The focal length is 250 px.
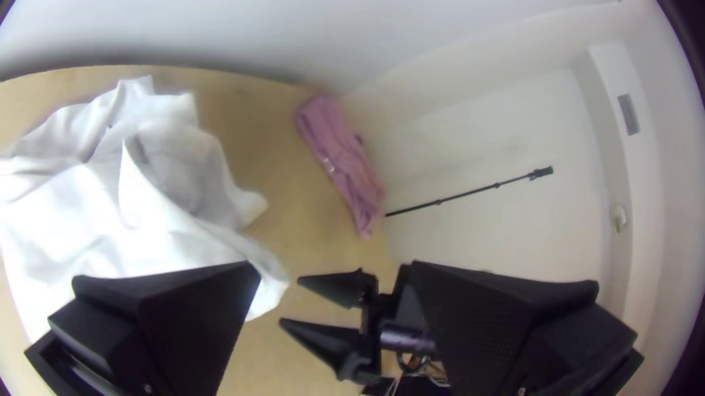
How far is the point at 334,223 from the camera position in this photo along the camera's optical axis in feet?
1.621

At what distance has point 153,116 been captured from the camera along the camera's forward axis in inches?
8.17

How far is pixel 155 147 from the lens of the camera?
207mm

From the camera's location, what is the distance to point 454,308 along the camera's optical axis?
0.232 ft

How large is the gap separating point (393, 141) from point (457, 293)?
185.7cm

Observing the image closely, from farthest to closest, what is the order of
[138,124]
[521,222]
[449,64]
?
1. [521,222]
2. [449,64]
3. [138,124]

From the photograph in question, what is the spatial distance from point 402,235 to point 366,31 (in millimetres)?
1547

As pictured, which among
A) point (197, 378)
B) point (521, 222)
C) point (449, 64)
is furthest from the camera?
point (521, 222)

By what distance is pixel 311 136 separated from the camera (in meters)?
0.487

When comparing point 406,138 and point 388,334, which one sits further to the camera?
point 406,138

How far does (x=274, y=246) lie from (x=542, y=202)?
1664 millimetres

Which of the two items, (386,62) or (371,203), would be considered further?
(386,62)

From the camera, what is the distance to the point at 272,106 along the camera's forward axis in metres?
0.433

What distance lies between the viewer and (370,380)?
0.202 m

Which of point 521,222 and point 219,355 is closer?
point 219,355

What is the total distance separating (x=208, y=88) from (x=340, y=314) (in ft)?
1.472

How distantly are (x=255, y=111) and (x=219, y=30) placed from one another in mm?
197

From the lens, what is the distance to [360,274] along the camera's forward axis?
316 mm

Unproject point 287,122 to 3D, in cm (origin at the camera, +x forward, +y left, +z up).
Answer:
(45.7, 8.9, 15.2)

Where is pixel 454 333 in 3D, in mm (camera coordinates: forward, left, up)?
(68, -39, -43)

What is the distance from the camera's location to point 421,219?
1747 mm

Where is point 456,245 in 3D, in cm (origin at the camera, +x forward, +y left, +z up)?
(161.7, -85.3, -29.7)

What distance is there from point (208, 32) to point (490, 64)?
1181 millimetres
